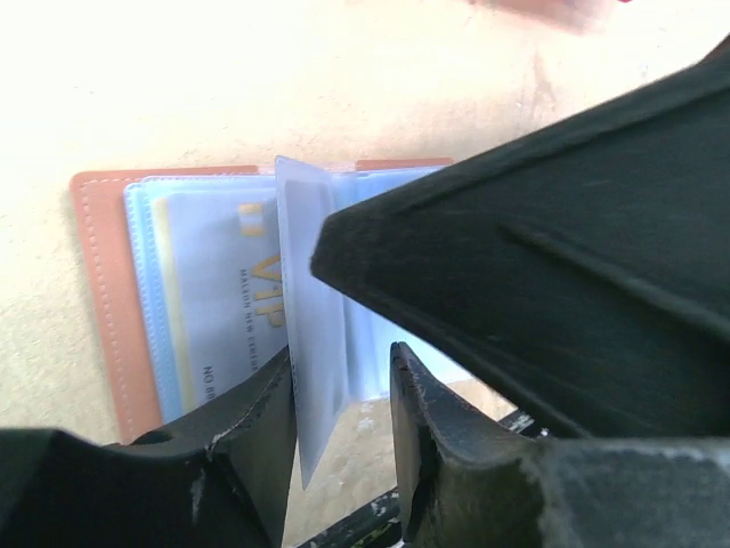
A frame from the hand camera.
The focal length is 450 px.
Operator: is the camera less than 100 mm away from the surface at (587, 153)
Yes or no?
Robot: Yes.
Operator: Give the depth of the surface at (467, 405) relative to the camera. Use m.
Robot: About 0.091 m.
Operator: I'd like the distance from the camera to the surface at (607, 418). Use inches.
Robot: About 2.7 in.
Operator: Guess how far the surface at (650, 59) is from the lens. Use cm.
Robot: About 33.3 cm.
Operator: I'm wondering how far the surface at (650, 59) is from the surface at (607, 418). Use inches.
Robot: About 14.5 in.
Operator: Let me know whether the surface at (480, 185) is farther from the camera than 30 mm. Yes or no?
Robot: Yes.
